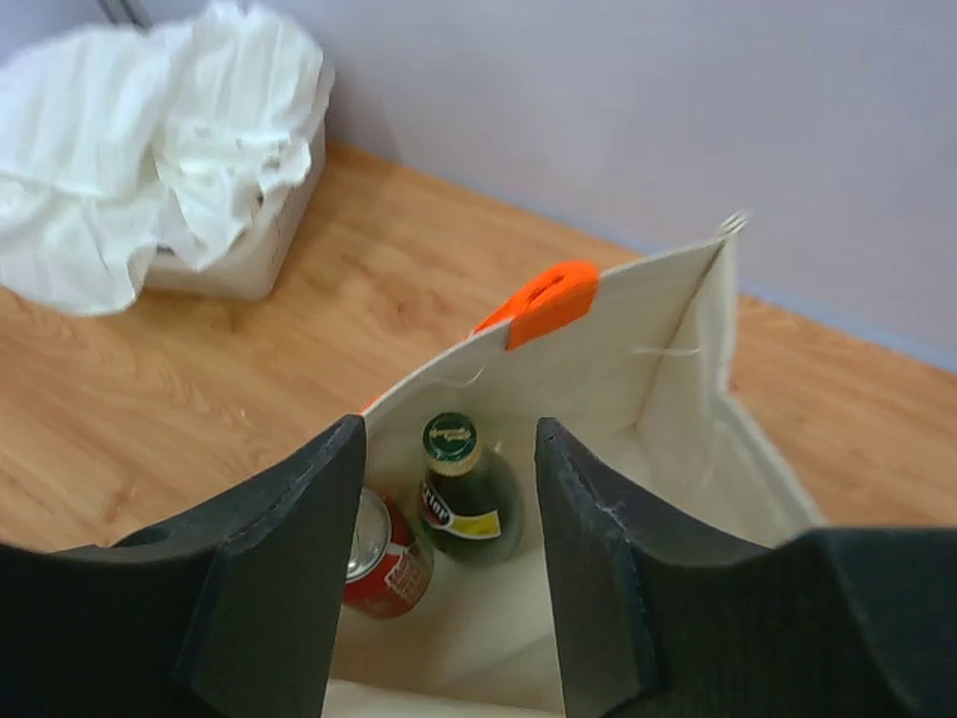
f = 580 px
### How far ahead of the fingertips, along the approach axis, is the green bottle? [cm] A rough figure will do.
6 centimetres

